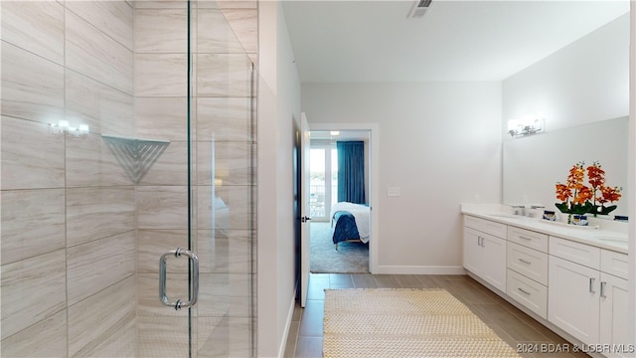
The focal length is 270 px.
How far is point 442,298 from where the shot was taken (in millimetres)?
2893

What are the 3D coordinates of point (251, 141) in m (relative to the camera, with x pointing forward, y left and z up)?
(1.75, 0.43, 0.24)

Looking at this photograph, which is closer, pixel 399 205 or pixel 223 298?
pixel 223 298

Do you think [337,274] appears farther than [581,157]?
Yes

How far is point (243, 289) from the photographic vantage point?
5.49 feet

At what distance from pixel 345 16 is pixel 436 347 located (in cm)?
272

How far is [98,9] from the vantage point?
1.46 m

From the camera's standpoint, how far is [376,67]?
3.24 metres

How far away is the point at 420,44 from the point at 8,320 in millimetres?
3380

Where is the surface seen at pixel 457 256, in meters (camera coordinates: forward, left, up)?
(3.70, -1.90, -1.05)

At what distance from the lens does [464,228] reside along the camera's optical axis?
11.9 feet

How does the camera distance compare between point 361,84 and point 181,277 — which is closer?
point 181,277

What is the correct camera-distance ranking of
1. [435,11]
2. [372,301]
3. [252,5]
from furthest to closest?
1. [372,301]
2. [435,11]
3. [252,5]

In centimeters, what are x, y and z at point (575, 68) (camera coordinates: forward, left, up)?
(267, -254, 109)

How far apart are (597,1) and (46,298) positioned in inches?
155

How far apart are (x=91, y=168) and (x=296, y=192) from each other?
193 centimetres

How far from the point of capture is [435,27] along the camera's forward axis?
2.42 meters

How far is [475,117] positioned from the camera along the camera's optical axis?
372 cm

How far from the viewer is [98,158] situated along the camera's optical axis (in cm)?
147

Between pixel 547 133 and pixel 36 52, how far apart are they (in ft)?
13.7

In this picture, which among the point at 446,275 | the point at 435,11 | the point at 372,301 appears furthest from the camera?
the point at 446,275

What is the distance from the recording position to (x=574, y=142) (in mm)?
2676

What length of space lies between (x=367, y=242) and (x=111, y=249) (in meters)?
3.97
